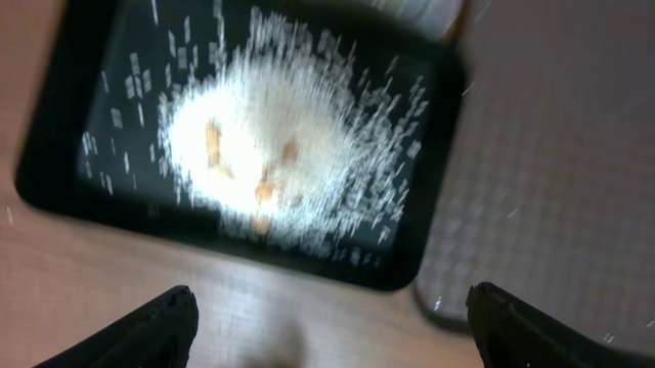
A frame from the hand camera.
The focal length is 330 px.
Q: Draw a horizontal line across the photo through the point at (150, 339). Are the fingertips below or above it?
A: Above
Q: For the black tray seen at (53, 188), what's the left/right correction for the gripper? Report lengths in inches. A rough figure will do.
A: Left: 8 inches
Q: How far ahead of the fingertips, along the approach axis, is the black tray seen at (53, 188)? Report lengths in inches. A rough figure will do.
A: 5 inches
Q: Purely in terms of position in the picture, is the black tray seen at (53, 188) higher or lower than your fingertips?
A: Higher
